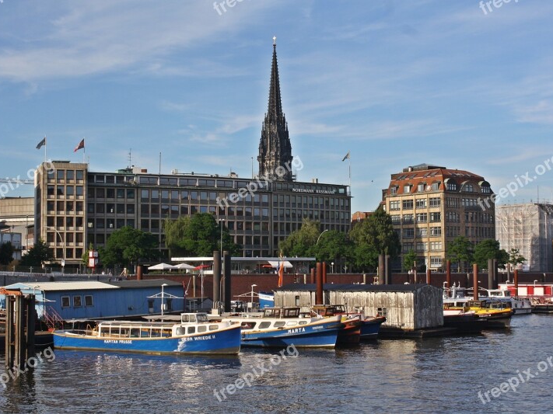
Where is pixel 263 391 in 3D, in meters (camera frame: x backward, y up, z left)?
(-57.50, -12.18, 0.87)

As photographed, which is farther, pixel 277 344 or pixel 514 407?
pixel 277 344

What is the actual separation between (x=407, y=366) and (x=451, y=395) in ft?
41.5

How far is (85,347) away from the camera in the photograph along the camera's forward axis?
78.0 m

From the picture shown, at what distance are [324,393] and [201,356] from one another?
62.7 ft

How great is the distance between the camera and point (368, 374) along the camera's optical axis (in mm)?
63996

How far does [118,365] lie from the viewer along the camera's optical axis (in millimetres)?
69567

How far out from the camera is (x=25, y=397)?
55506mm

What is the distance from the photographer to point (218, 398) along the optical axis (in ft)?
181

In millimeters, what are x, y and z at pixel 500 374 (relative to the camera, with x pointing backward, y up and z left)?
(-65179, -12537, -16710)

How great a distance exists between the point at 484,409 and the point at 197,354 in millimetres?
28592

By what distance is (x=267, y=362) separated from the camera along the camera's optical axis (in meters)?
71.2

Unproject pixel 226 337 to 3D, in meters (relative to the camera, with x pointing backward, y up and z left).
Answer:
(-72.81, -10.89, 4.15)

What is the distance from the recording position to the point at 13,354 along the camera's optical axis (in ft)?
208

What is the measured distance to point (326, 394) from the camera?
185 feet

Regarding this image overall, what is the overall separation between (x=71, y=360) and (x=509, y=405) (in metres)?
36.2

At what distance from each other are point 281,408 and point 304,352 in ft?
83.2

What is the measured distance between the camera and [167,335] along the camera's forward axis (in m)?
75.3

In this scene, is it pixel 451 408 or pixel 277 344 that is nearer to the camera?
pixel 451 408

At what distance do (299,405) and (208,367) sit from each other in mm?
16053
